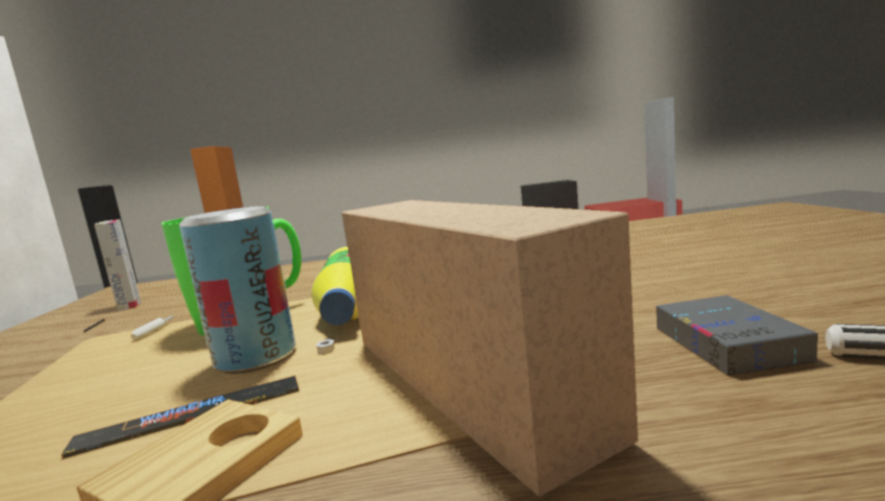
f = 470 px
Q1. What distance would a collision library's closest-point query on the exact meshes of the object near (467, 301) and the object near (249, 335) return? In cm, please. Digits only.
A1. 5.6

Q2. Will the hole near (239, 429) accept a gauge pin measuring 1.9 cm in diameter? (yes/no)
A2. yes

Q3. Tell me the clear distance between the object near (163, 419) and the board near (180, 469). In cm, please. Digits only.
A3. 0.7

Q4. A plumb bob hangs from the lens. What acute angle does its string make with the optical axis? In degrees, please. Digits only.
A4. 79

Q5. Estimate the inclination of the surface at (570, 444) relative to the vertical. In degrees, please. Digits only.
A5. 0

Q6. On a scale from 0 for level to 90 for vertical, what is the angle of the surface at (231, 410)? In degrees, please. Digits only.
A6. 0

